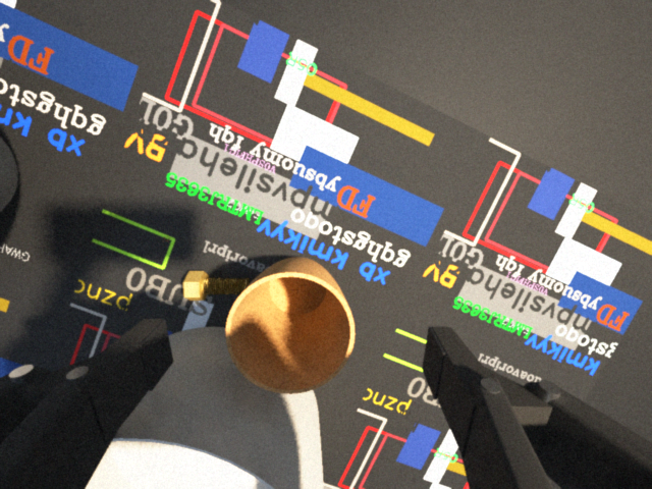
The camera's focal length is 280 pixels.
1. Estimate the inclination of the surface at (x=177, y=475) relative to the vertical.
90 deg
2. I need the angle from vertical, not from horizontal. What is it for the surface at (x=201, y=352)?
1 deg
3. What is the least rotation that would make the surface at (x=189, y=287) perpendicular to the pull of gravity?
1 deg
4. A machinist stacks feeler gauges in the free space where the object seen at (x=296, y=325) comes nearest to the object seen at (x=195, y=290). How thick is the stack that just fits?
10 mm
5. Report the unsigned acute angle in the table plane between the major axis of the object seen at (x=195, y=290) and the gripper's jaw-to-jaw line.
0 deg
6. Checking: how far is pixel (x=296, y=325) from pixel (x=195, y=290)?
61 mm
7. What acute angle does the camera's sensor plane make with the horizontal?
9 deg
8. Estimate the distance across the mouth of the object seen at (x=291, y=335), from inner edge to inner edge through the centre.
46 mm
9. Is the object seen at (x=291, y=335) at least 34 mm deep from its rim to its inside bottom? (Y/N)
Y
